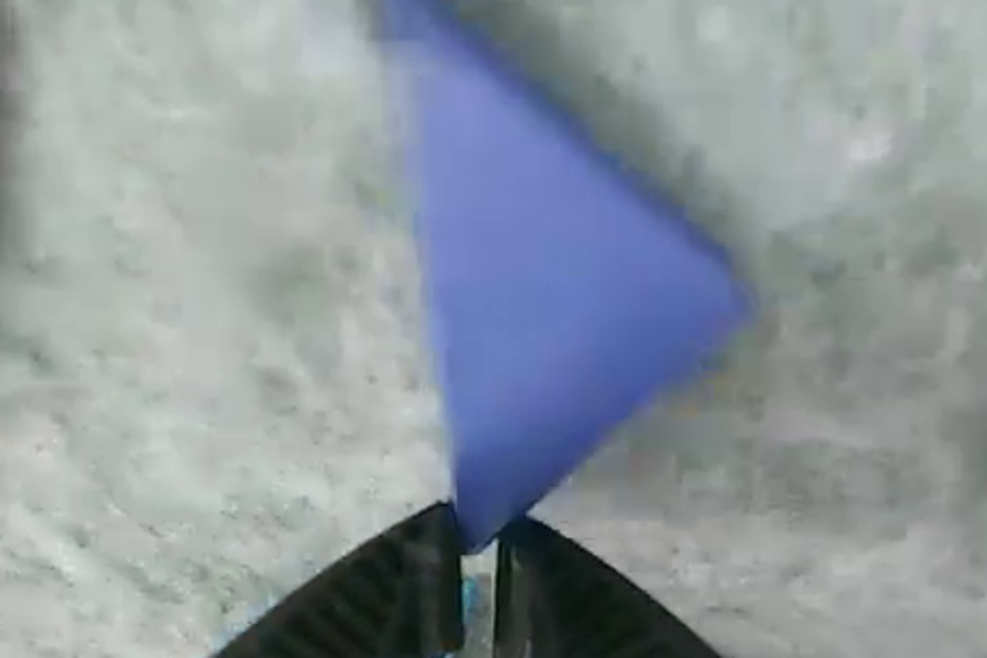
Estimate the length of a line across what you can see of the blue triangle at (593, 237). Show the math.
Actual size ≈ 2.8 cm
Opposite edges: (424, 263), (685, 224)
Size in pixels = √((685 - 424)² + (263 - 224)²) = 264 px
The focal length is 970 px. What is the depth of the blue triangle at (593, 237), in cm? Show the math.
Distance = focal length · actual size / size in pixels = 970 · 2.8 / 264 = 10.3 cm
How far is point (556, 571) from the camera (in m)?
0.113
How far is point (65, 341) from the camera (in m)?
0.129
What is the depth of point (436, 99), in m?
0.095
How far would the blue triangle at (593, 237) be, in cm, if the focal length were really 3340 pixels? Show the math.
Distance = focal length · actual size / size in pixels = 3340 · 2.8 / 264 = 35.4 cm
